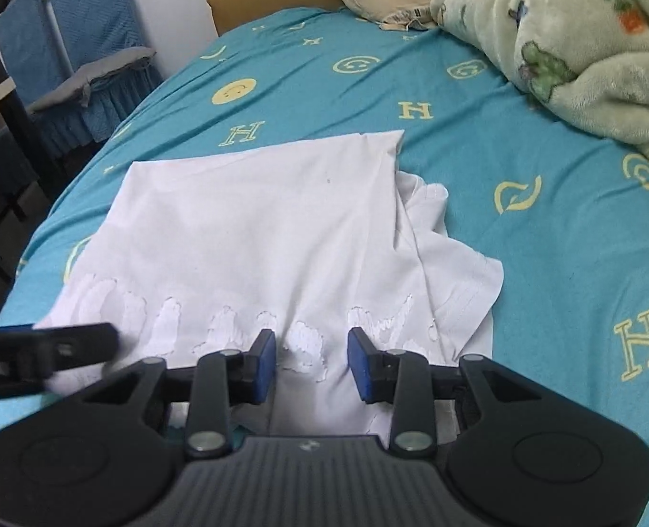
Along the viewing direction, how far away is the loose sleeve near (458,275)? approx. 6.8 inches
Estimate how far from the lens the bedspread near (567,227) is. approx. 9.7 inches
Check if the point at (235,217) is closer to camera than the point at (166,182). Write 1 for yes and 0 for no. 1
Of the point at (352,312) and the point at (175,207), which is a longer way from the camera? the point at (175,207)
Taking the point at (438,301) as the reference, how far behind it is the point at (284,86) in depth? approx. 11.9 inches
What's the distance from my viewpoint to the point at (195,315)? approx. 6.4 inches
How far is the loose sleeve near (458,275) to the point at (235,217)? approx. 5.2 inches
